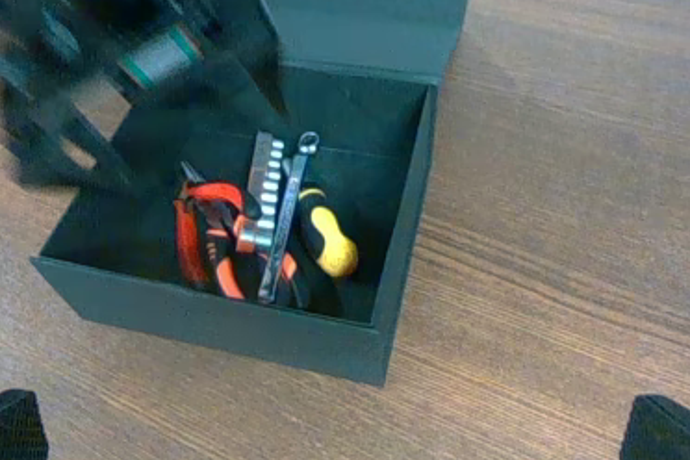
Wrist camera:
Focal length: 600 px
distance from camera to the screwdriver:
0.386 m
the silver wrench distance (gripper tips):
0.359 m
